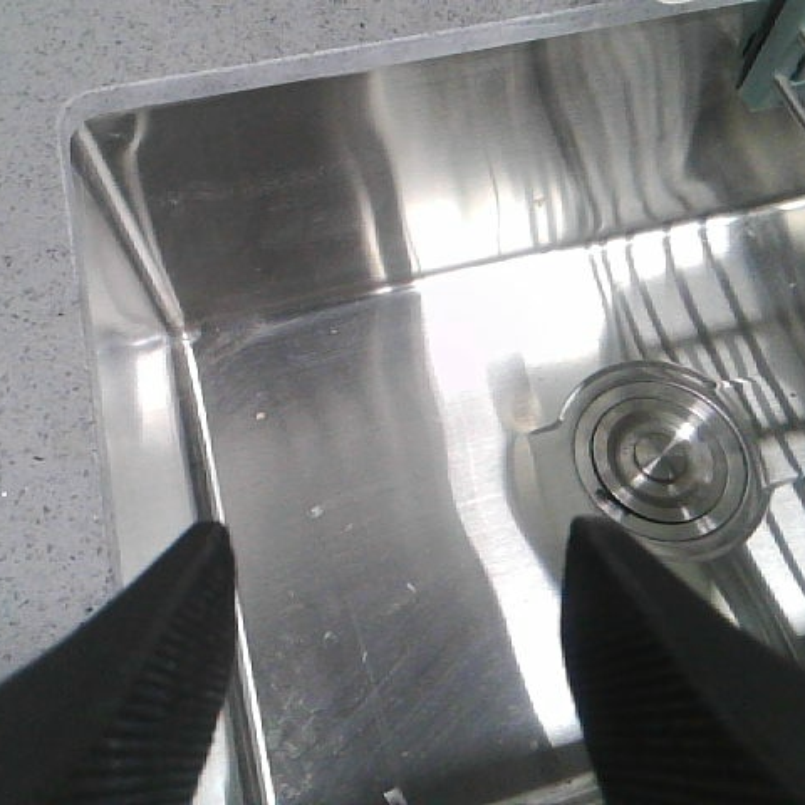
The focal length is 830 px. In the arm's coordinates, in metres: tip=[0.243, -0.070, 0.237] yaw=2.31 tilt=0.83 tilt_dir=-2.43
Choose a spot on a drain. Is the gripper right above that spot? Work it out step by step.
Drain: pixel (664, 462)
Spot straight below the gripper: (361, 723)
Error right in the picture ~ 0.188 m
Error up in the picture ~ 0.154 m
Picture right, in the arm's axes = (cos(yaw), sin(yaw)) = (cos(2.31), sin(2.31)) = (-0.674, 0.739)
Picture up, in the arm's axes = (-sin(yaw), cos(yaw)) = (-0.739, -0.674)
Move = error right * picture right + error up * picture up = 0.188 * (-0.674, 0.739) + 0.154 * (-0.739, -0.674) = (-0.241, 0.035) m
New position = tip + move = (0.243, -0.070) + (-0.241, 0.035) = (0.002, -0.035) m
Distance to move = sqrt((-0.241)**2 + 0.035**2) = 0.244 m
Lined up (within 0.02 m)? 0.244 >= 0.02, so no
